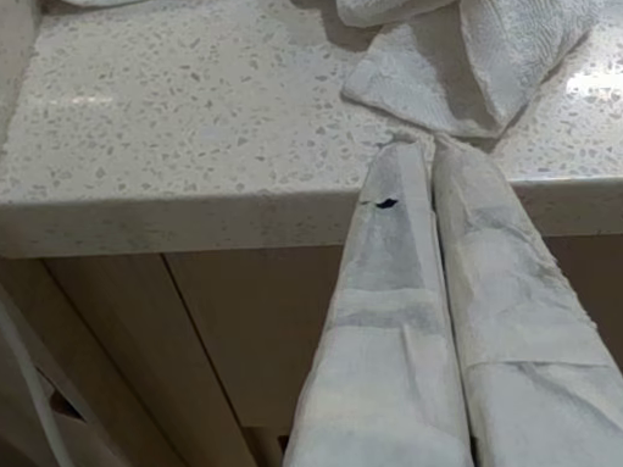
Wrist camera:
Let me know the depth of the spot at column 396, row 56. 33.4 cm.
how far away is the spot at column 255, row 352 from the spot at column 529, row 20 My estimate is 28.8 cm.
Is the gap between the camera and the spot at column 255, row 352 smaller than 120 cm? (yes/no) Yes.
